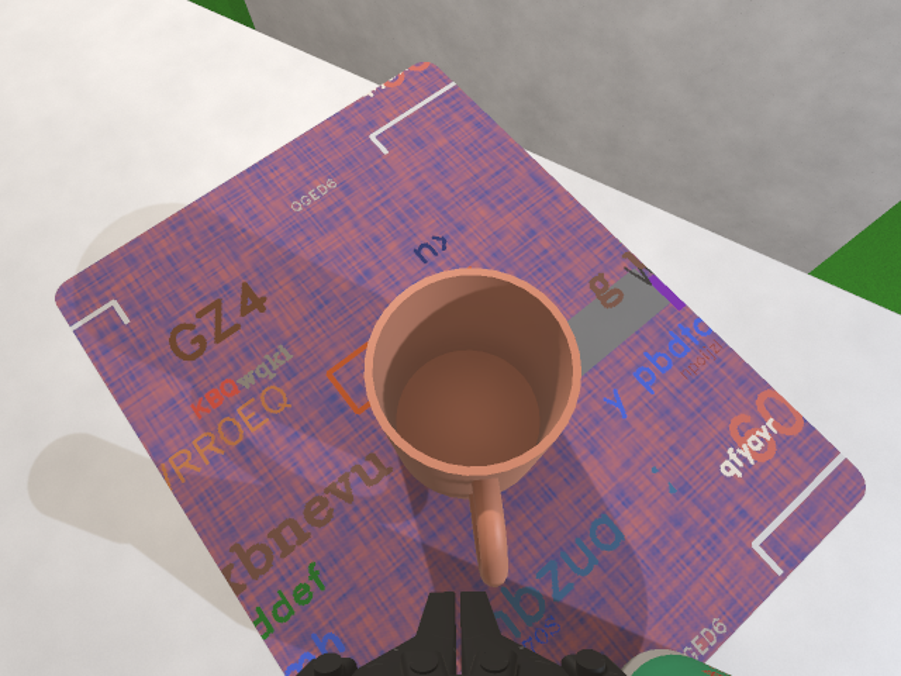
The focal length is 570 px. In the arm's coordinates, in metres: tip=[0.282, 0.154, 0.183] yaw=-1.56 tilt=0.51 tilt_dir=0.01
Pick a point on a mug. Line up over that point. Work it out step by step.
Mug: pixel (473, 390)
Spot straight below the gripper: (457, 591)
Error right in the picture ≈ 0.010 m
Error up in the picture ≈ 0.093 m
Picture right, in the arm's axes = (cos(yaw), sin(yaw)) = (cos(-1.56), sin(-1.56)) = (0.011, -1.000)
Picture up, in the arm's axes = (-sin(yaw), cos(yaw)) = (1.000, 0.011)
Move = error right * picture right + error up * picture up = 0.010 * (0.011, -1.000) + 0.093 * (1.000, 0.011) = (0.093, -0.009) m
Target = tip + move = (0.282, 0.154) + (0.093, -0.009) = (0.375, 0.145) m
Distance to move = sqrt(0.093^2 + (-0.009)^2) = 0.093 m
Lined up before moving (within 0.02 m)? 0.093 >= 0.02, so no
